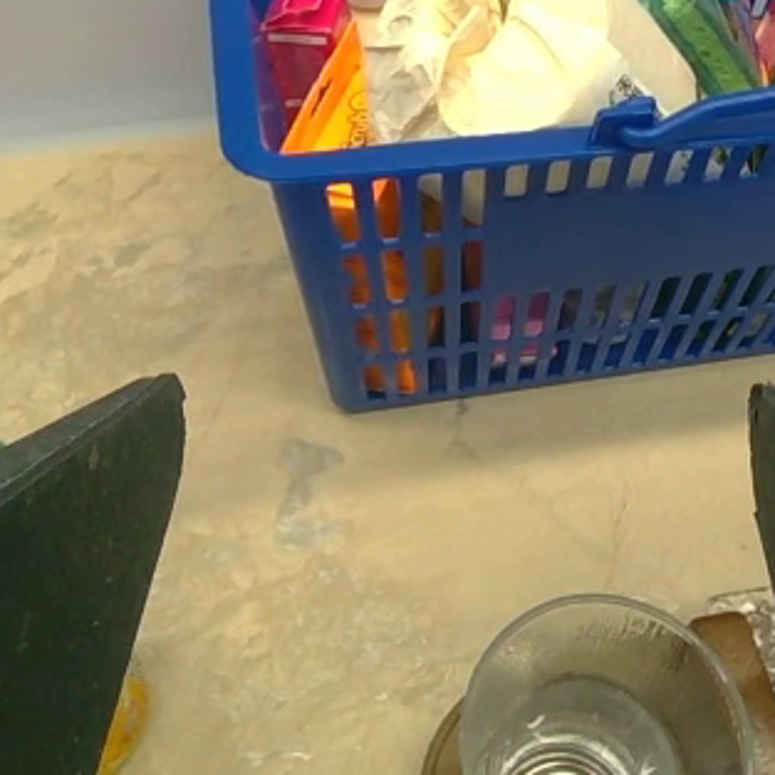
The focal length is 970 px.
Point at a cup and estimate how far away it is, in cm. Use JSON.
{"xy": [607, 724], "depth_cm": 30.9}
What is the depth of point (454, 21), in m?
0.371
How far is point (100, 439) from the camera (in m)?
0.117
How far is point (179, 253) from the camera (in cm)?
54.3
